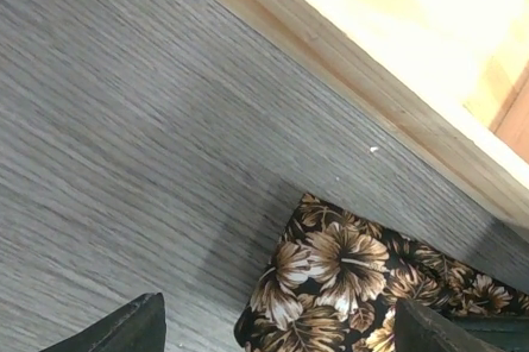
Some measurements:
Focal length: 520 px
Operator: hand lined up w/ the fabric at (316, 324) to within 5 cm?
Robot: Yes
